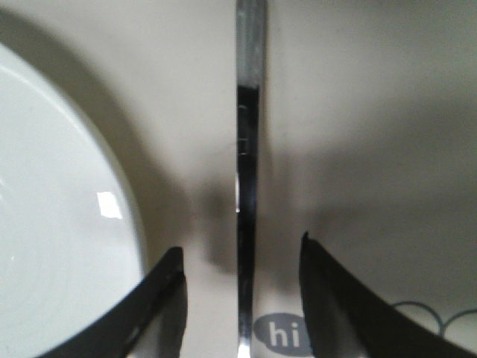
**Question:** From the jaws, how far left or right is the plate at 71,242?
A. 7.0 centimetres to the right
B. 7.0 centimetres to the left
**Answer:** B

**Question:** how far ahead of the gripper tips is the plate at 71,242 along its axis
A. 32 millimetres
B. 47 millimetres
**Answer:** A

